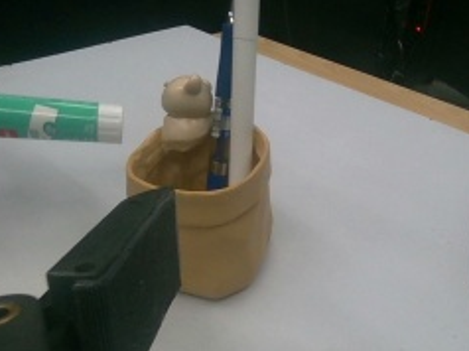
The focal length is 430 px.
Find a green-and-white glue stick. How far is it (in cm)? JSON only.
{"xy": [18, 117], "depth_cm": 24.3}
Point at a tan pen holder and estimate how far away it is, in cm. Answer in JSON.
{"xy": [225, 217], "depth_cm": 20.1}
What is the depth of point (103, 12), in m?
1.122
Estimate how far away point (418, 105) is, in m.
0.506
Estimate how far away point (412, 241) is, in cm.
28.6
